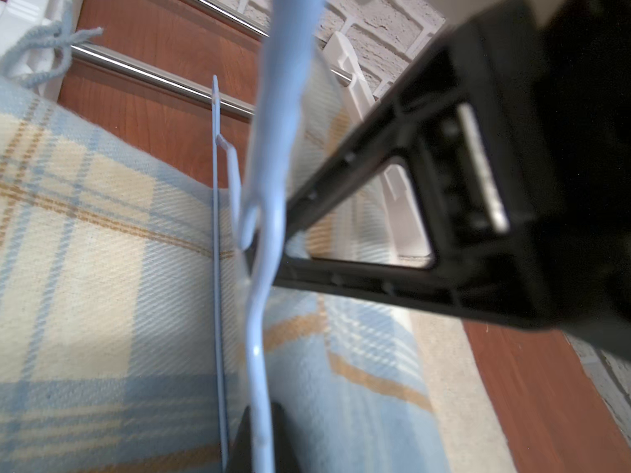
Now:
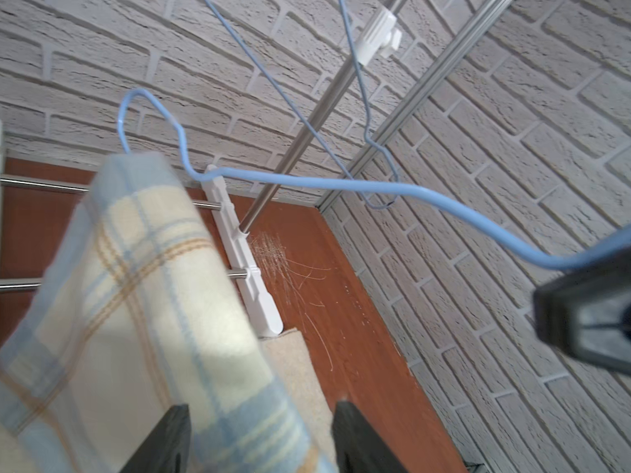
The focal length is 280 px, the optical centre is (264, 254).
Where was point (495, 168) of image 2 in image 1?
out of view
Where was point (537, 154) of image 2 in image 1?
out of view
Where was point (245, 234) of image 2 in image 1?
hidden
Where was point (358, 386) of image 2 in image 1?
[518, 362]
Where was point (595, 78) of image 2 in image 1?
out of view
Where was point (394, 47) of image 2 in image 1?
out of view
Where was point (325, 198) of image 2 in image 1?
hidden
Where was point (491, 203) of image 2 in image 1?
out of view
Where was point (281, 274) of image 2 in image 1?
hidden
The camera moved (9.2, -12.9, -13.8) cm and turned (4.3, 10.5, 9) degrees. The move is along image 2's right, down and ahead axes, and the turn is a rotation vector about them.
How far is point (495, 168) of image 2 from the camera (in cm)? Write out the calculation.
In image 1: out of view, so can't triangulate
Estimated depth: about 58.8 cm
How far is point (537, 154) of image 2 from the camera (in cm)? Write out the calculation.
In image 1: out of view, so can't triangulate
Estimated depth: about 53.8 cm
